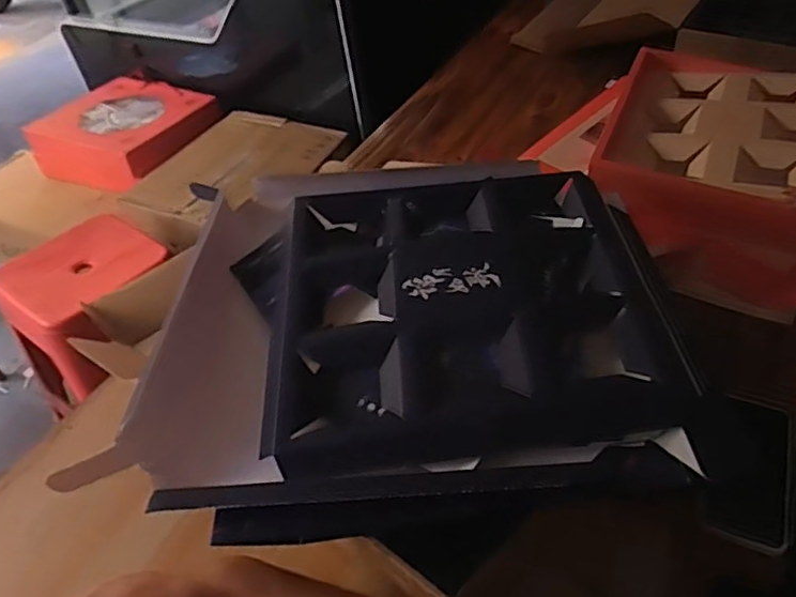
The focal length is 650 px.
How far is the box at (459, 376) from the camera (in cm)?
59.4
